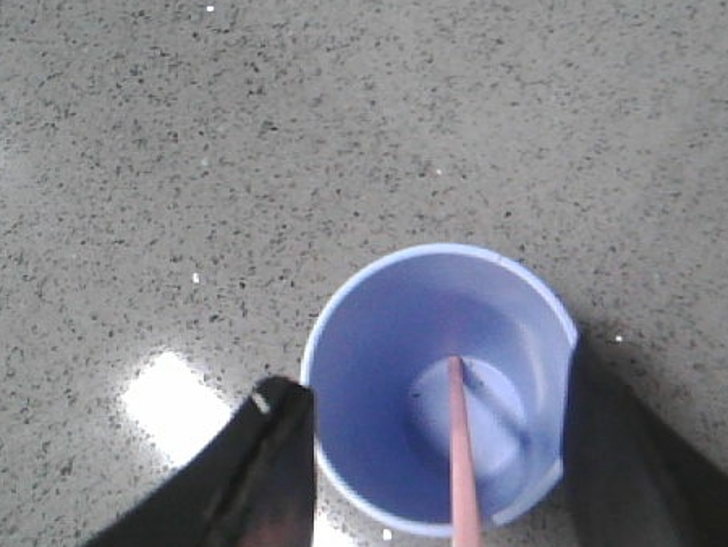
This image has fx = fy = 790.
- How far away does the surface at [215, 272] sit from the point where this was shot, in centimeters?
= 35.3
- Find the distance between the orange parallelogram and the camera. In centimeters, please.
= not found
- In this picture, how far from the camera is the surface at [38, 353], in centimeters?
= 35.5
- Find the cup. Give the pixel, then the depth in centimeters.
= [377, 426], 27.7 centimetres
- Give a pixel on a chopstick, and its distance along the optical axis in centimeters.
= [460, 474], 21.8 centimetres
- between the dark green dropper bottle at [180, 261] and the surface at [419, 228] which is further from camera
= dark green dropper bottle not found
